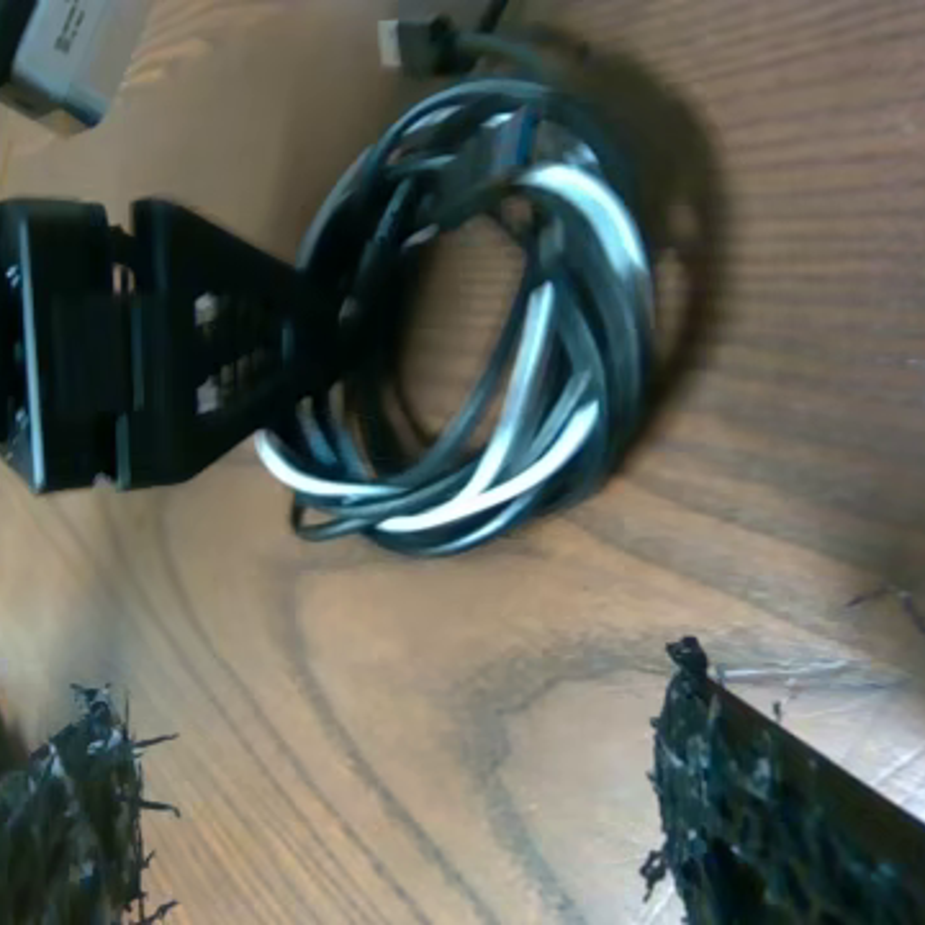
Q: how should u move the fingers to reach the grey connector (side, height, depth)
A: 6.8 cm left, 7.9 cm up and 14.0 cm forward.
